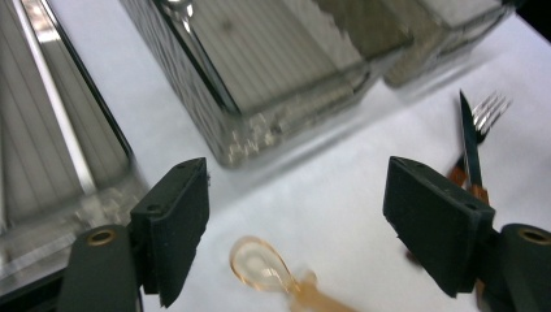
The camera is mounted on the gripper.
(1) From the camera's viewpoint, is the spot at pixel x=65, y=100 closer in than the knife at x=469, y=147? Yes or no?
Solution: yes
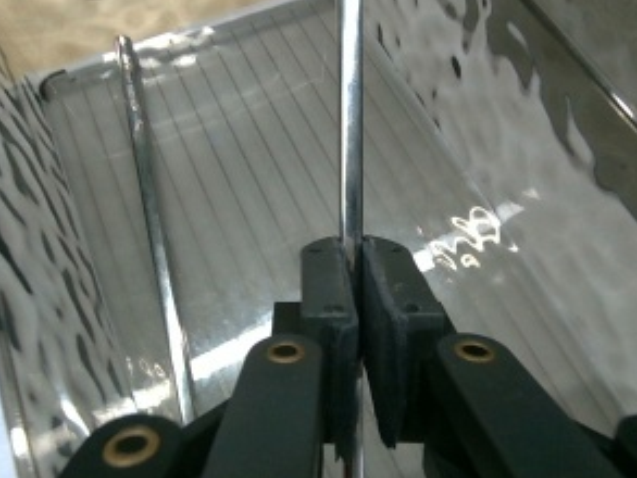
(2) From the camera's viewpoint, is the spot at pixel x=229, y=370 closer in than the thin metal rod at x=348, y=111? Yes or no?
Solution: no
